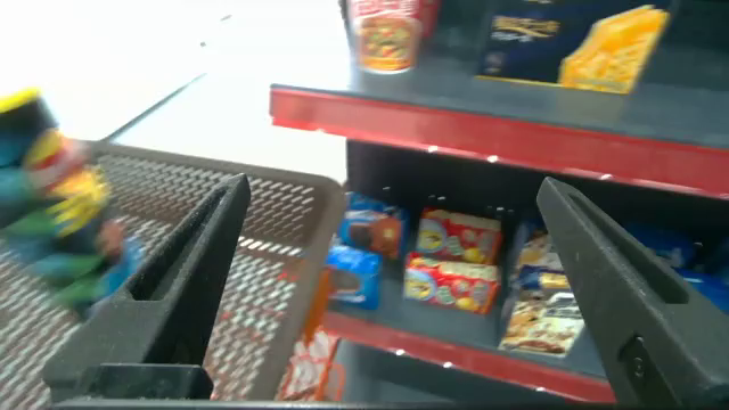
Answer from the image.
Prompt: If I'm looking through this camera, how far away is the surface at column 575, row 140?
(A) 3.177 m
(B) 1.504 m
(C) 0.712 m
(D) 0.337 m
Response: D

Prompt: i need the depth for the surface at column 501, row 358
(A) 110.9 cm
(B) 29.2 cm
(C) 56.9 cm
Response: C

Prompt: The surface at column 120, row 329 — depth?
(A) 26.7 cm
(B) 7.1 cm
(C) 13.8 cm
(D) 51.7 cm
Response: B

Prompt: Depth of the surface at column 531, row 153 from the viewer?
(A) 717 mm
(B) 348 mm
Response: B

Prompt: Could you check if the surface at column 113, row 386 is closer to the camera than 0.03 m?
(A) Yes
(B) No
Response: B

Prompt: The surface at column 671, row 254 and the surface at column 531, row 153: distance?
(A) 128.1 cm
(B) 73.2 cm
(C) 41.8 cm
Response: C

